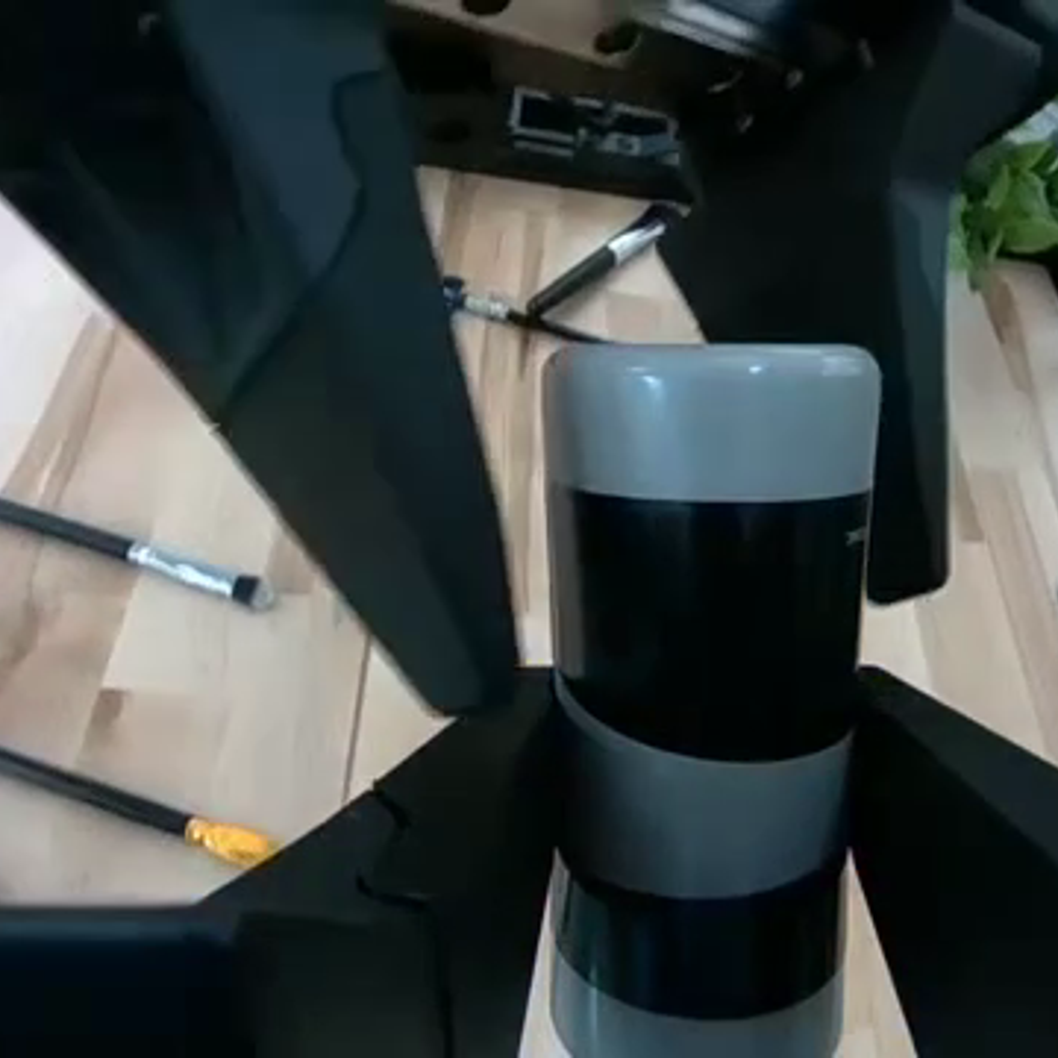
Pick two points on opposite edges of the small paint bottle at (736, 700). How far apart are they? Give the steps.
Physical span ≈ 2.9 cm
Edges: (553, 700), (856, 700)
Apparent span = 856 - 553 = 303 px
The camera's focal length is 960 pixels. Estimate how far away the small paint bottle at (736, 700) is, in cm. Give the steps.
Distance from the camera = focal length × physical span / apparent span = 960 × 2.9 / 303 = 9.2 cm
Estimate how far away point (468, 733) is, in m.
0.085
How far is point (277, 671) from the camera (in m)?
0.337
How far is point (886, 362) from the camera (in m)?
0.123
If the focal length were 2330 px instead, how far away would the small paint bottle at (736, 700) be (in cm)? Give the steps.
Distance from the camera = focal length × physical span / apparent span = 2330 × 2.9 / 303 = 22.3 cm
